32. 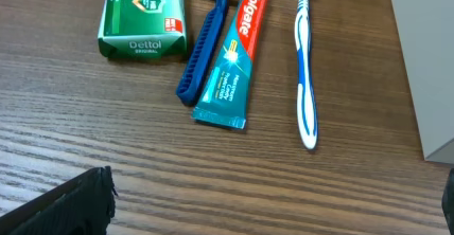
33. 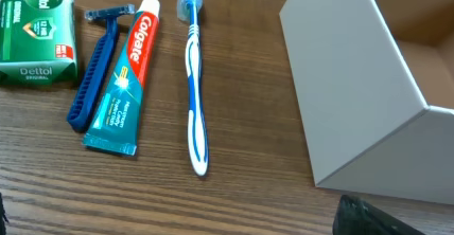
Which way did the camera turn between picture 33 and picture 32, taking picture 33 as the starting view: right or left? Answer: Left
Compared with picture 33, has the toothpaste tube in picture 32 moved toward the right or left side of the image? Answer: Right
